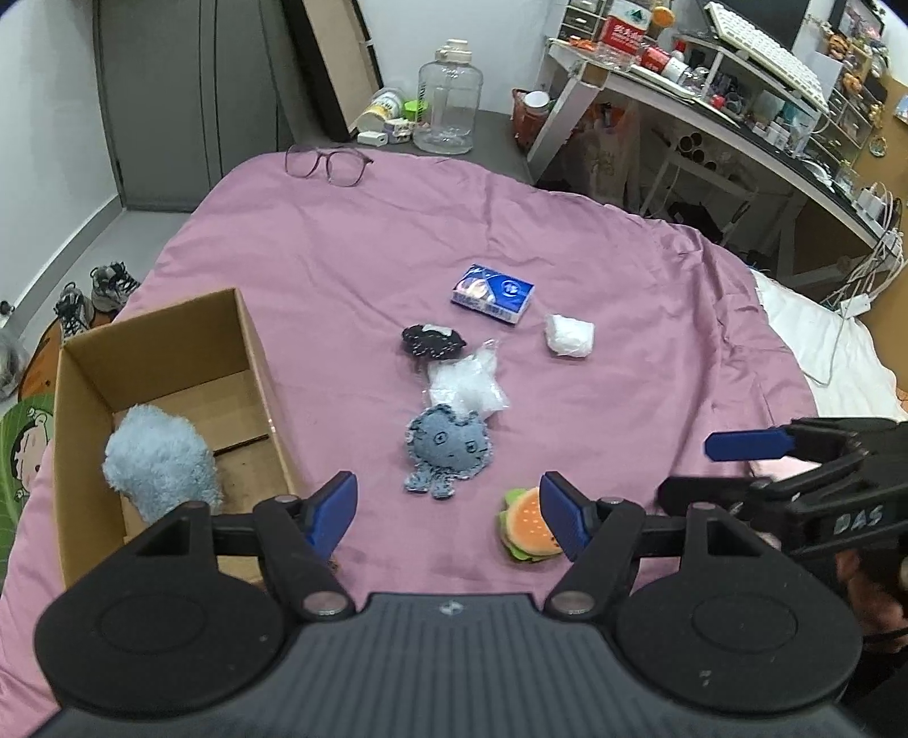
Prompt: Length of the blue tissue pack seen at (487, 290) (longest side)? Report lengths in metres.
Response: Looks like 0.074 metres.

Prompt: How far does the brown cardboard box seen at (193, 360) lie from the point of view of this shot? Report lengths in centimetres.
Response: Somewhere near 29.4 centimetres.

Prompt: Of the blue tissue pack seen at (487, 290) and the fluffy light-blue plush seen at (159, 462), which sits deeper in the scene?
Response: The blue tissue pack lies farther out.

